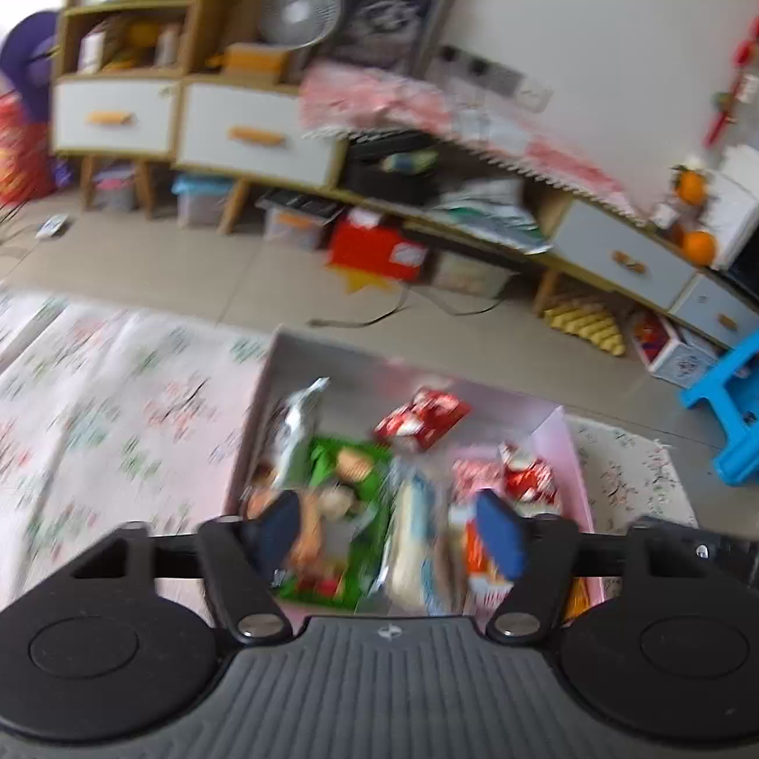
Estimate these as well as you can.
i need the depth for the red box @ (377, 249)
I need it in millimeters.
approximately 1025 mm
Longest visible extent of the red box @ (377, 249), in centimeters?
approximately 23.5 cm
